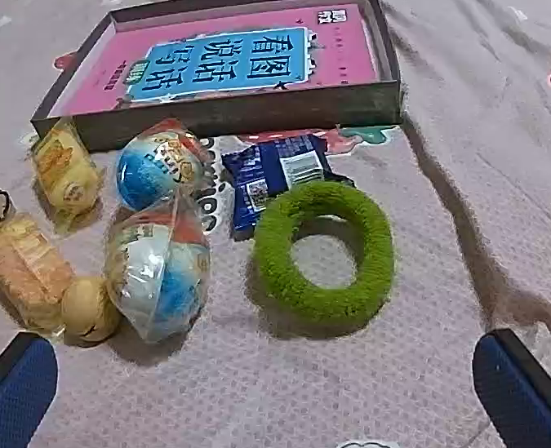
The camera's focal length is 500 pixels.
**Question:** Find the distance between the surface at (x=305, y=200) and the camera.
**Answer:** 26.8 cm or so.

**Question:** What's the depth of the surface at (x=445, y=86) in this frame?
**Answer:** Maybe 38.2 cm.

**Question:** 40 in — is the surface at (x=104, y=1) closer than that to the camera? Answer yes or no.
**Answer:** Yes

